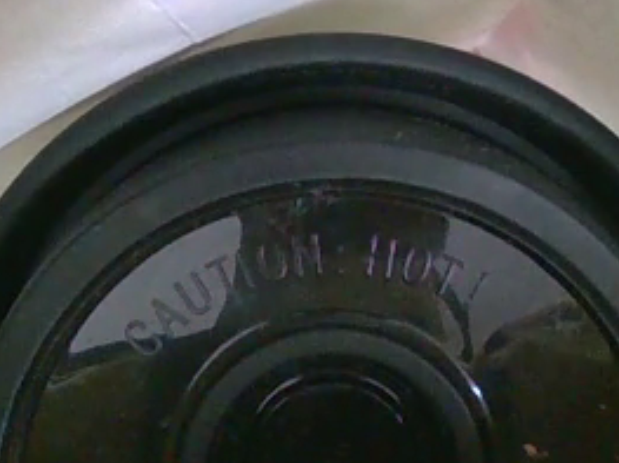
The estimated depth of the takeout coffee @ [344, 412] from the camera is 8.4 cm.
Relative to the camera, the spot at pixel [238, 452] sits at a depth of 8.4 cm.
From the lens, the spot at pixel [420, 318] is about 8.3 cm away.
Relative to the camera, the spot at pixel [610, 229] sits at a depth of 10.0 cm.
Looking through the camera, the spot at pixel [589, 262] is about 8.2 cm away.
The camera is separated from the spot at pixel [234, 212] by 8.2 cm.
